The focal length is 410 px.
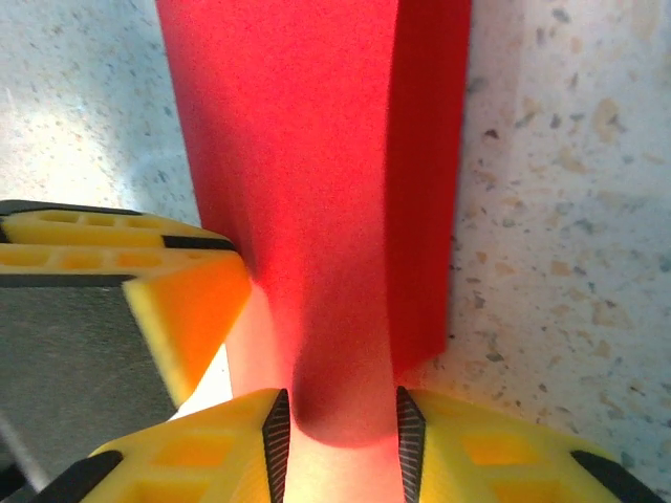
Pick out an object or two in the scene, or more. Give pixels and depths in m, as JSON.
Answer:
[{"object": "paper", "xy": [304, 156], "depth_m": 0.091}]

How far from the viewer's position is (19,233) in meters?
0.108

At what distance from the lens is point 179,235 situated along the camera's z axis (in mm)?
122

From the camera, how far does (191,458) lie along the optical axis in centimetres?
7.1

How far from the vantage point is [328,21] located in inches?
3.01

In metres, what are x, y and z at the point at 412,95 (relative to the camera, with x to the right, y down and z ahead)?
(0.013, -0.028, 0.071)

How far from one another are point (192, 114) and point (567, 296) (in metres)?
0.108

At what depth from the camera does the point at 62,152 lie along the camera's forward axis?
224 millimetres

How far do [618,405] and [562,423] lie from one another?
0.011 metres

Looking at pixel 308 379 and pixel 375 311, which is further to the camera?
pixel 308 379

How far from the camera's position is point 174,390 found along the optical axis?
0.095 metres

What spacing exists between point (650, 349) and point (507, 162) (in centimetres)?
3.6

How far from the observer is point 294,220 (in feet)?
0.325

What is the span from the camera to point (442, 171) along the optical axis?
0.075 m

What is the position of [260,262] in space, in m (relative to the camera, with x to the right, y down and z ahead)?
(-0.021, 0.002, 0.114)

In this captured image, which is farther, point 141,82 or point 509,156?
point 141,82

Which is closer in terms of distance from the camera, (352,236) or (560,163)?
(560,163)

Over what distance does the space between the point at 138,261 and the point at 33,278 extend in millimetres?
24
